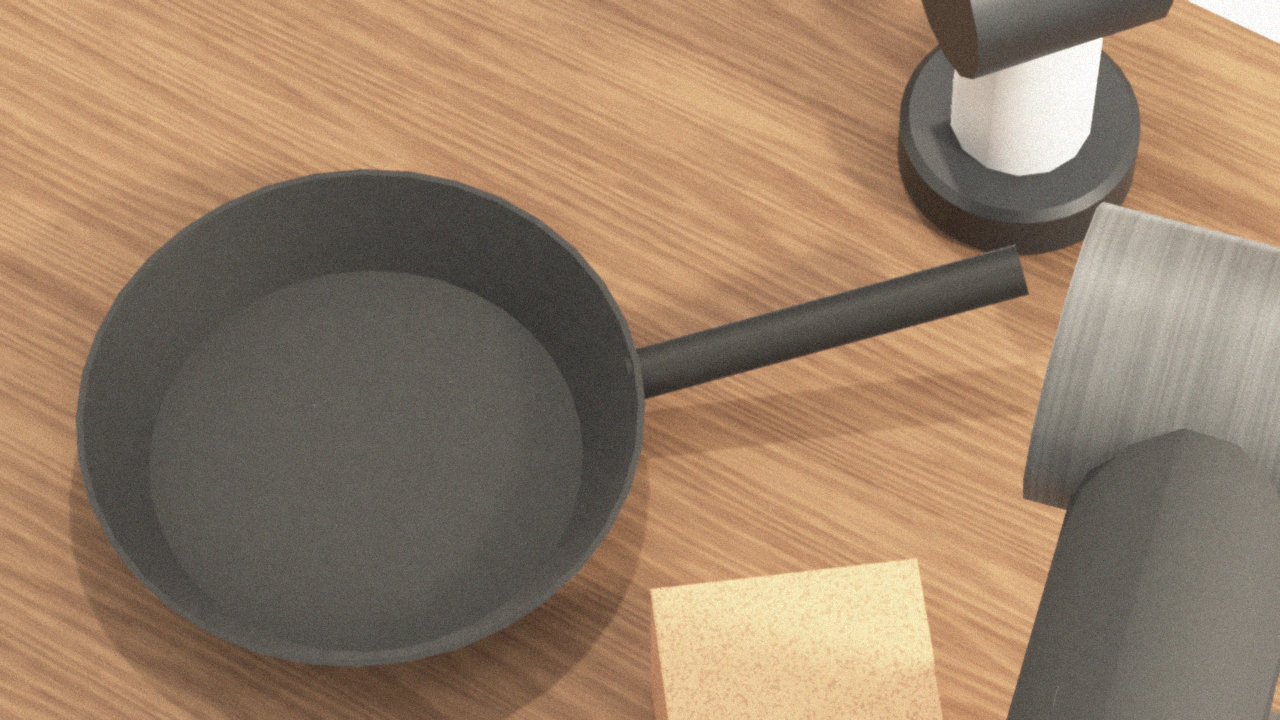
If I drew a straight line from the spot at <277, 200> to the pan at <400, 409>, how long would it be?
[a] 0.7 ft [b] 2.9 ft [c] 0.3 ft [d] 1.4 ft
[c]
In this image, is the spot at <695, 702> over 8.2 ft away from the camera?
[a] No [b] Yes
[a]
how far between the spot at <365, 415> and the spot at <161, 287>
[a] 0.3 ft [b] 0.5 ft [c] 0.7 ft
[a]
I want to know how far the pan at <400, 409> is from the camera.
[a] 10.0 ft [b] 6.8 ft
[b]
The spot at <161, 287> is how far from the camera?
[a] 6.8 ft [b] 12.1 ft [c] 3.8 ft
[a]
